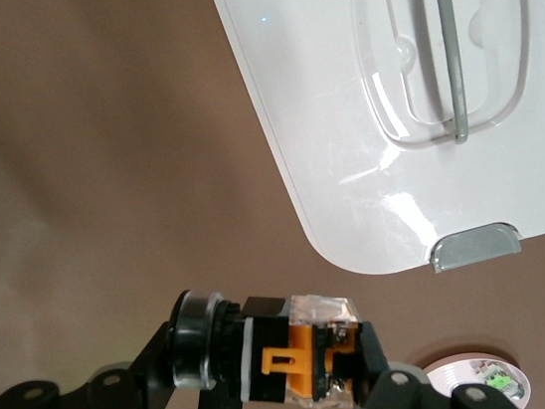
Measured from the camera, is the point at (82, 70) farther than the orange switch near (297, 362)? yep
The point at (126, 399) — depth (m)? Maybe 0.102 meters.
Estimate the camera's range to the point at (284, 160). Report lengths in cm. Around 26.5 centimeters.
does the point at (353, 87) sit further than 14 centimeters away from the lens yep
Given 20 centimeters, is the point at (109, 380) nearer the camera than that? yep
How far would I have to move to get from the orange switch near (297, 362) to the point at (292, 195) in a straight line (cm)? The distance is about 16.2 centimeters.
